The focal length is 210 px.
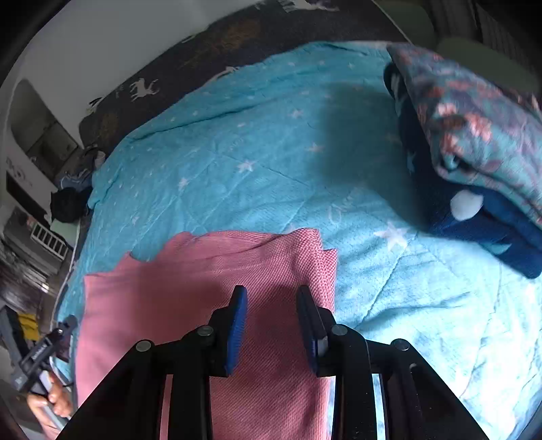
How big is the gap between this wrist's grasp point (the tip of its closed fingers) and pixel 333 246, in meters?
0.049

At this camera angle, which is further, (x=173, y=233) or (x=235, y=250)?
(x=173, y=233)

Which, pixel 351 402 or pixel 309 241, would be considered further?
pixel 309 241

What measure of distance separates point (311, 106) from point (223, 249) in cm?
23.5

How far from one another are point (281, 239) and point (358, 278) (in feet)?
0.191

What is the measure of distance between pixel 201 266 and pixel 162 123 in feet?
2.510

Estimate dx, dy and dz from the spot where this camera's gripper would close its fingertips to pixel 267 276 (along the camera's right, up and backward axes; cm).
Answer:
(-0.5, 1.1, -0.3)

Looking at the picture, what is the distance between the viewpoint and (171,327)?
13.7 centimetres

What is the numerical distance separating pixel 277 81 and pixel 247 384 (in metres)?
0.676

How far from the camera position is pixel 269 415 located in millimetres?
78

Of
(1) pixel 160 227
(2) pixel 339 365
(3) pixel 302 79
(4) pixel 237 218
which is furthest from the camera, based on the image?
(3) pixel 302 79

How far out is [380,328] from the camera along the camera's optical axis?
0.327ft

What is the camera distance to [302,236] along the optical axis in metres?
0.137

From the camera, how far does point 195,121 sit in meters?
0.581

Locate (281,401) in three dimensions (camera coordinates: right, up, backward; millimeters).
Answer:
(4, -84, -82)

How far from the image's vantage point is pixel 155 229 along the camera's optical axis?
258mm

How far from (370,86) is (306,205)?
0.984ft

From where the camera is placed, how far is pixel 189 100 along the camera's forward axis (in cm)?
58.1

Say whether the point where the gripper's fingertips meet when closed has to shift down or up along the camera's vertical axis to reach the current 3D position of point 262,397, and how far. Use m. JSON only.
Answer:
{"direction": "down", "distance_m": 0.048}

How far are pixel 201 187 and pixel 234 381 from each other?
22.8cm

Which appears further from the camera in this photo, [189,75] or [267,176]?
[189,75]

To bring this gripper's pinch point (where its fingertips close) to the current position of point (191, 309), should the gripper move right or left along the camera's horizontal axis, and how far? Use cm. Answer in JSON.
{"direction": "left", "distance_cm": 6.2}

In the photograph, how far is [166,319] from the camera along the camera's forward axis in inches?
5.68

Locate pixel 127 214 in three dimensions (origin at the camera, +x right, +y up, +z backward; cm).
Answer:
(-29.6, 4.6, -34.8)

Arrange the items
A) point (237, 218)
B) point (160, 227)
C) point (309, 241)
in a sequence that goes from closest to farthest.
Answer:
point (309, 241), point (237, 218), point (160, 227)

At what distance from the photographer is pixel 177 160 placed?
35.1cm

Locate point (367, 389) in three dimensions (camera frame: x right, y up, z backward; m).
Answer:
(0.028, -0.045, -0.044)
